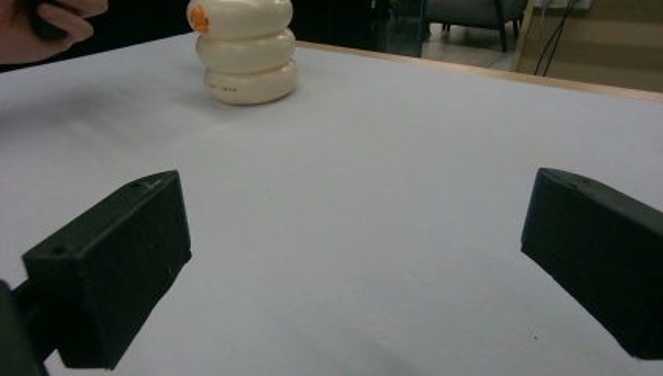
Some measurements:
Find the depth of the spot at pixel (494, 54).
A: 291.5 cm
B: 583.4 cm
A
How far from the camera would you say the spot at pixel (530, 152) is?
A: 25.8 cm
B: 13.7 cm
A
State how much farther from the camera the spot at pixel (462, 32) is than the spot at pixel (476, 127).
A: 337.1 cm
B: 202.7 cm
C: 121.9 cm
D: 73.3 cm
A
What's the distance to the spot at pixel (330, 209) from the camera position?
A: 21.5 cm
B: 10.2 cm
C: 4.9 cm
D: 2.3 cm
A
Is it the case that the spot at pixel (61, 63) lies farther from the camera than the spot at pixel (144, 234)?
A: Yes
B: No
A
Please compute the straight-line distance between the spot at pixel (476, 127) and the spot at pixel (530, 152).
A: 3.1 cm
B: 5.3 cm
B
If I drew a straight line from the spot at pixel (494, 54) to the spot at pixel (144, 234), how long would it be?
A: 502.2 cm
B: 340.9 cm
B
